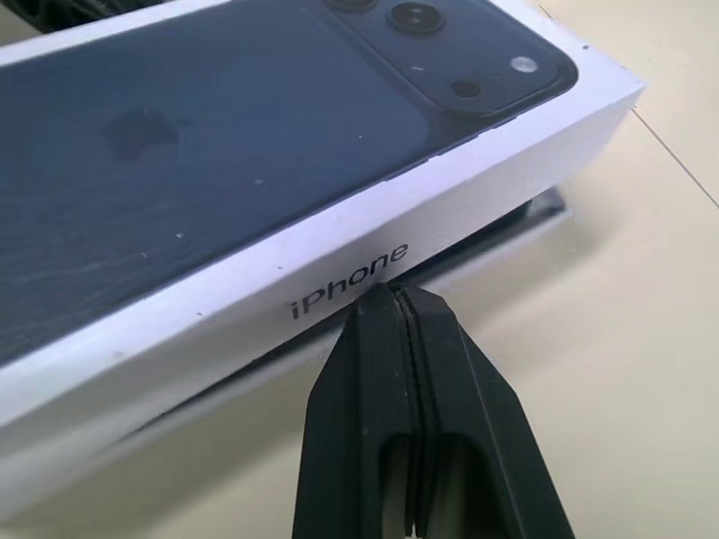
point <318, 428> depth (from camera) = 61 mm
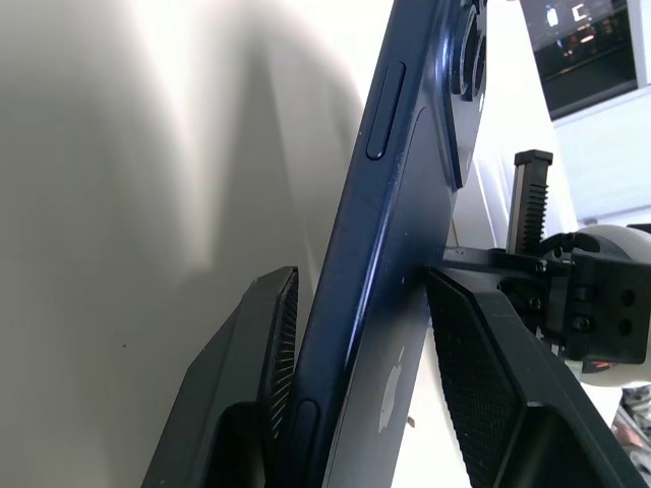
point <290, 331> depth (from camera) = 89 mm
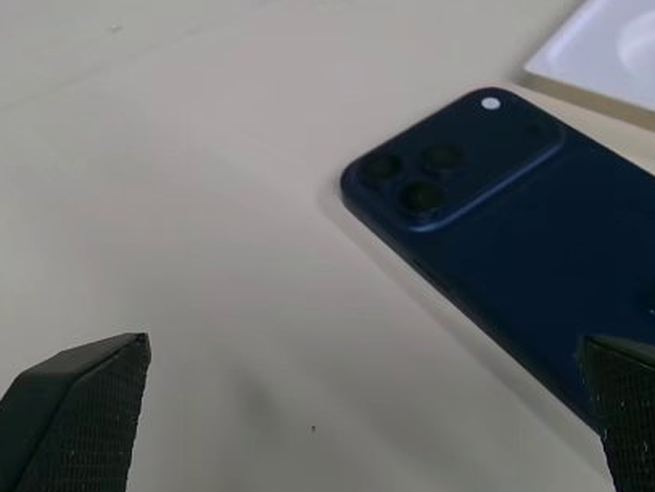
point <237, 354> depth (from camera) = 176 mm
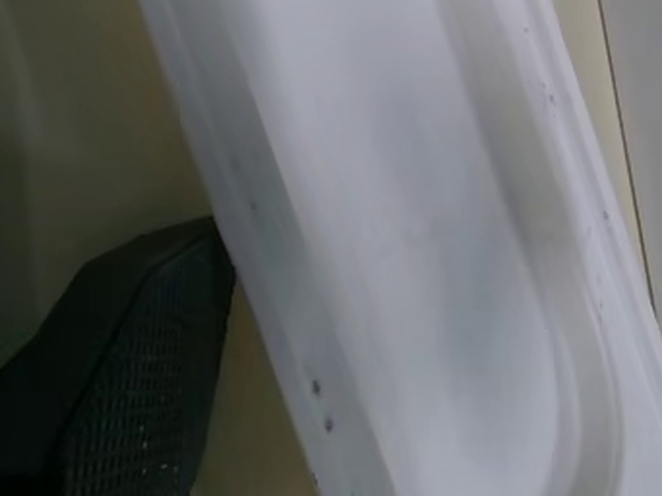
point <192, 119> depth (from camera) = 92 mm
